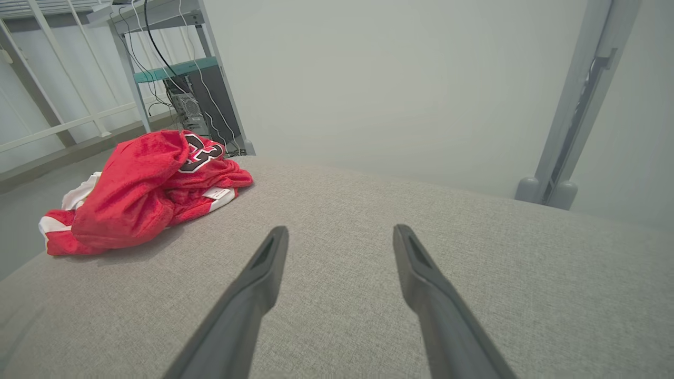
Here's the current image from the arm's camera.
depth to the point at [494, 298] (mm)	208
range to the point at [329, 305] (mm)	222
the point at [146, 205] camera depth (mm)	301
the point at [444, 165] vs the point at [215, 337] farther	point at [444, 165]
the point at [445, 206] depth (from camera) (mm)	333
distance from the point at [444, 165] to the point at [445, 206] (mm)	377
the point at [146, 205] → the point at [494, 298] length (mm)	370
